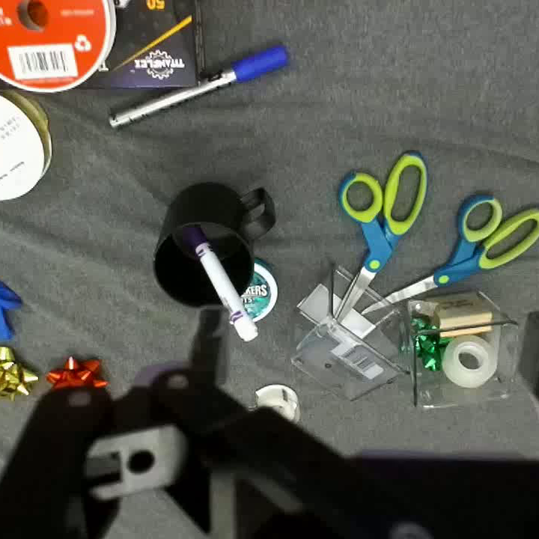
(1) Suppose the robot wants the tape roll at pixel column 469, row 379 dead centre in its view. Should it rotate the camera left or right?
Solution: right
(2) After mirroring the image top-to-bottom, which would appear higher, the tape roll at pixel column 469, row 379 or the black mug at pixel column 233, row 218?
Solution: the tape roll
(3) Would pushing the black mug at pixel column 233, row 218 to the right, as seen from the camera, move it toward the tape roll at pixel column 469, row 379?
Solution: yes
